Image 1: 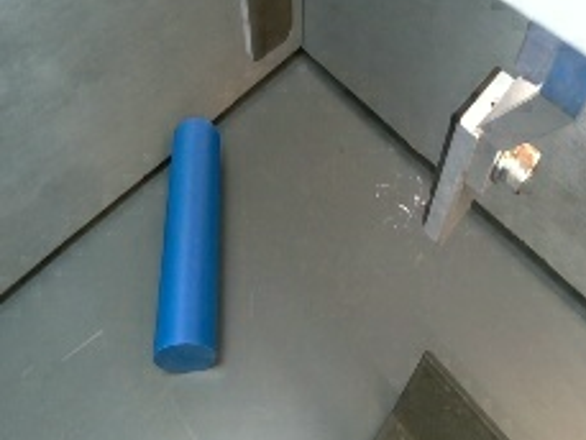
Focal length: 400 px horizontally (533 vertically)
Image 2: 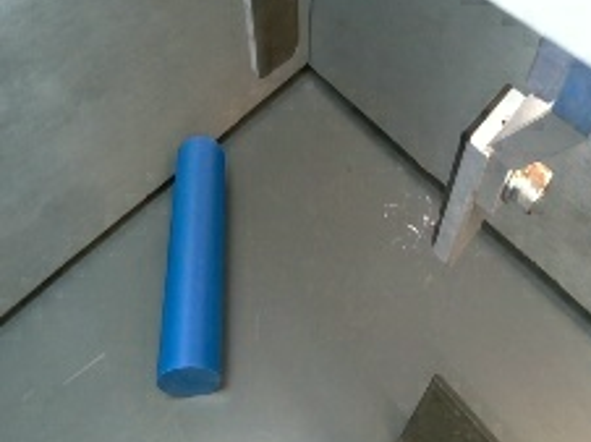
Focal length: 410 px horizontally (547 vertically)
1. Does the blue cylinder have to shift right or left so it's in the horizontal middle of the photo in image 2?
Right
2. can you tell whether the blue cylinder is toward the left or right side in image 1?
Left
